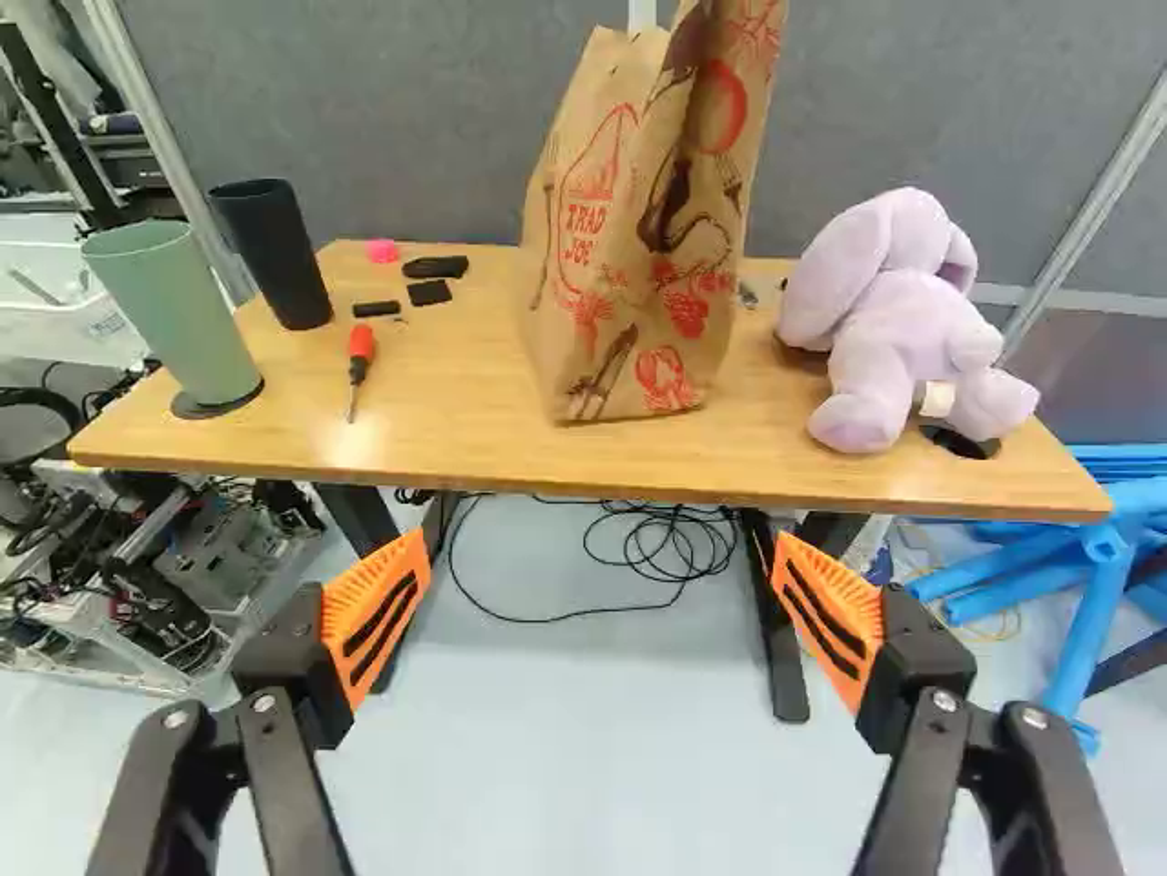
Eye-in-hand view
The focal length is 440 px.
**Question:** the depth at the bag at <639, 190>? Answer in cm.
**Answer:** 32.2

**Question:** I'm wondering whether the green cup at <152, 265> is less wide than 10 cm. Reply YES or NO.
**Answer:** YES

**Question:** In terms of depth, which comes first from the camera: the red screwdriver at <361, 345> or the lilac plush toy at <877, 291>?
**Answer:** lilac plush toy

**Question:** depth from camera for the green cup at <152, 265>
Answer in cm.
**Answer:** 37.1

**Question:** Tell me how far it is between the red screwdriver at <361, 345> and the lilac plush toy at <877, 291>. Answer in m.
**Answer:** 0.595

